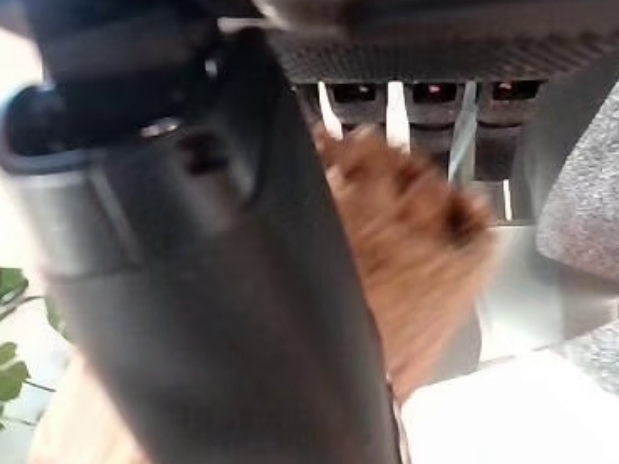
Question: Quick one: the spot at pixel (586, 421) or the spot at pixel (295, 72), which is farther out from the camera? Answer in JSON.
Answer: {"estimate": "spot at pixel (586, 421)"}

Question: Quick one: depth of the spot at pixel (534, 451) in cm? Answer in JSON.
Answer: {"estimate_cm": 66.7}

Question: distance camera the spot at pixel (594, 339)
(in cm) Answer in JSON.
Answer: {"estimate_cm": 57.2}

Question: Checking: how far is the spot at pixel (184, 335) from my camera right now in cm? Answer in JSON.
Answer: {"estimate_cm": 6.7}

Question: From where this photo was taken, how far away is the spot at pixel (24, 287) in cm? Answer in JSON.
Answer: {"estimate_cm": 115.3}

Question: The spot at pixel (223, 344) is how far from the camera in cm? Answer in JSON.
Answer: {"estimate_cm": 6.8}

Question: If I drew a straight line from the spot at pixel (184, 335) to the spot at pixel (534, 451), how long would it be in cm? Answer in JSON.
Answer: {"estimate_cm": 74.2}

